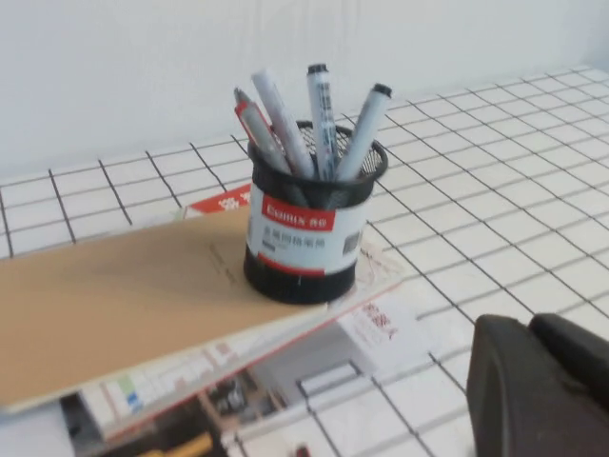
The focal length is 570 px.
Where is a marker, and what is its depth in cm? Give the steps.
Location: (318, 76)
Edges: (316, 64), (330, 180)
Span in pixels = sqrt((330 - 316)**2 + (180 - 64)**2) = 117 px
Real span ~ 6.8 cm
Depth = focal length * real span / span in pixels = 570 * 6.8 / 117 = 33.1 cm
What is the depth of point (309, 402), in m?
0.344
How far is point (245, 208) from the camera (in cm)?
46.6
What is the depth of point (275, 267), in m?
0.365
